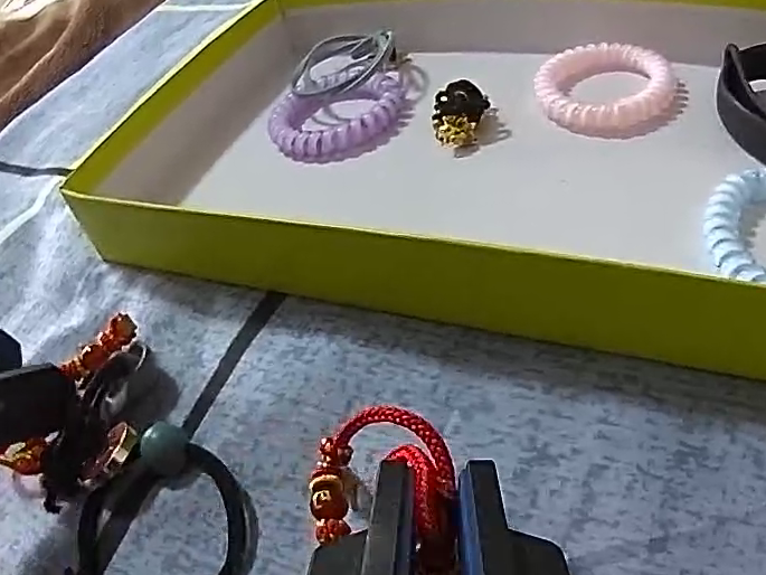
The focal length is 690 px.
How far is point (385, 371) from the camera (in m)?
0.172
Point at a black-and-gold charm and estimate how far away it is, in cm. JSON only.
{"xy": [462, 106], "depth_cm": 22.3}
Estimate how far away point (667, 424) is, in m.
0.146
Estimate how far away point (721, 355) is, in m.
0.144
